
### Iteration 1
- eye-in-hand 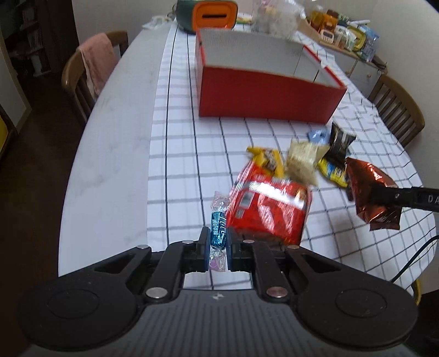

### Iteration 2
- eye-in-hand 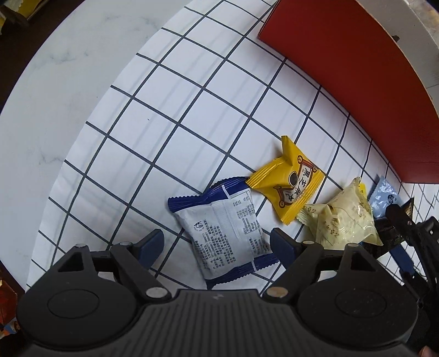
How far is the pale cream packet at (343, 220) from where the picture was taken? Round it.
Approx. 5 in
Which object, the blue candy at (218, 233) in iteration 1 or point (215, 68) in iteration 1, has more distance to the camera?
Point (215, 68) in iteration 1
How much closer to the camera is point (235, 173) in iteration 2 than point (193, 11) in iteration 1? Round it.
13 in
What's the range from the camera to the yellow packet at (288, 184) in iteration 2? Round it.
Approx. 6 in
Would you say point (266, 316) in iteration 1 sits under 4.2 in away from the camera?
Yep
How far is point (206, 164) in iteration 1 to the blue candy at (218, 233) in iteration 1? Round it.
Approx. 7 in
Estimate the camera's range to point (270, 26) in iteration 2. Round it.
Approx. 6 in
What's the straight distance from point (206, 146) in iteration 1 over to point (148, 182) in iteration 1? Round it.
Approx. 4 in
